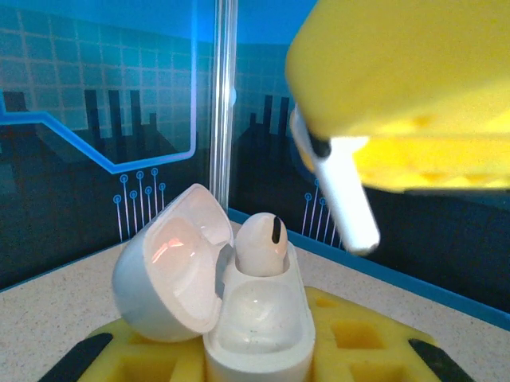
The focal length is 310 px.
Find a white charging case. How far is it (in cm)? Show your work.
Pixel: (256, 328)
Edge pixels: (135, 235), (312, 353)
Size in pixels = √((312 - 135)² + (353 - 235)²) = 213 px
Real size ≈ 3.7 cm
Distance from the camera = focal length × real size / size in pixels = 310 × 3.7 / 213 = 5.4 cm
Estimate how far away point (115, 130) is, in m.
0.582
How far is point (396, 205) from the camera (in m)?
0.589
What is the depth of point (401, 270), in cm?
61.1
